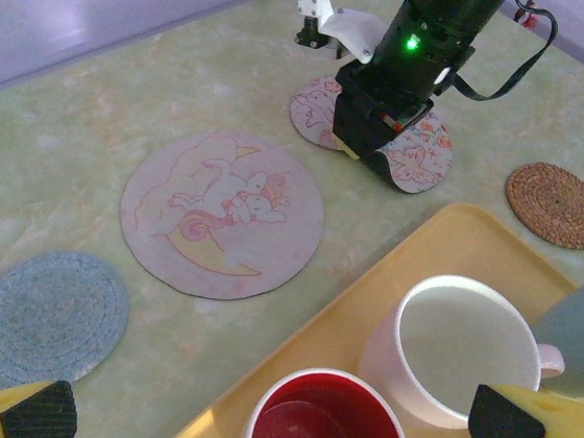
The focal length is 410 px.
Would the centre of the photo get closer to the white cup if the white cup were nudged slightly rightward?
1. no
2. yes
1
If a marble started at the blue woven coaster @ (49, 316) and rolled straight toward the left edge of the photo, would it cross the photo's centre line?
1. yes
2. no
2
